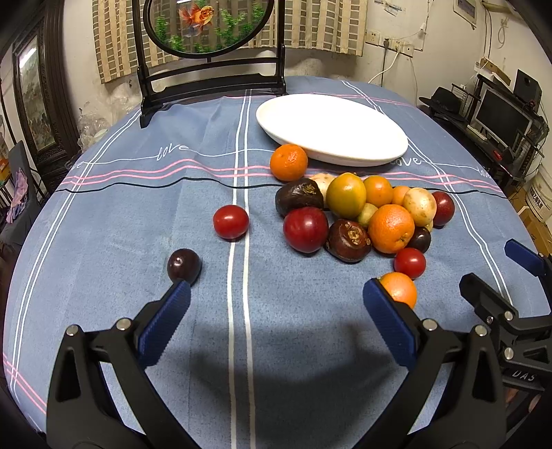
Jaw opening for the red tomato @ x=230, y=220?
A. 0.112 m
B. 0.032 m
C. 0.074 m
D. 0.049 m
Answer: B
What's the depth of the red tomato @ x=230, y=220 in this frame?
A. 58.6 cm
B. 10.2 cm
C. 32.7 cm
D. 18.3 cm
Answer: D
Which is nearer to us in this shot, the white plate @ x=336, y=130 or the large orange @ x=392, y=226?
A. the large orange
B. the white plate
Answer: A
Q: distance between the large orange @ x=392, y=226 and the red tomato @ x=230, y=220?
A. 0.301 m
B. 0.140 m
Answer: B
